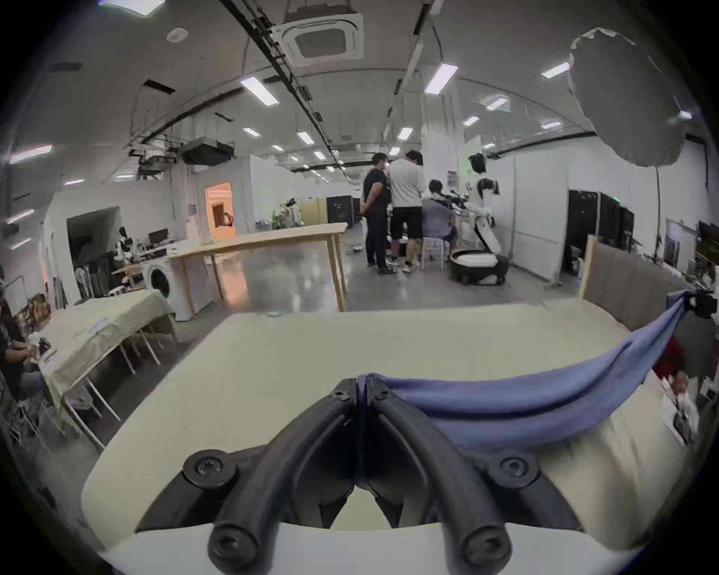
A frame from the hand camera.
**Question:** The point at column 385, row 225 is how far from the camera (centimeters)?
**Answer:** 272.3 centimeters

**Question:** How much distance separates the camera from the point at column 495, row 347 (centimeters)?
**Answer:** 60.8 centimeters

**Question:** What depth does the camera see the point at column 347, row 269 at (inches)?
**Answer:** 127.6 inches

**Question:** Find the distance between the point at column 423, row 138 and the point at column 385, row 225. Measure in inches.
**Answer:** 163.1 inches

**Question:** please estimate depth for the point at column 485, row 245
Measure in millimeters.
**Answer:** 2274 millimeters

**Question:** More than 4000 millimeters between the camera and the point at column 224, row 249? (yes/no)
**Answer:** no

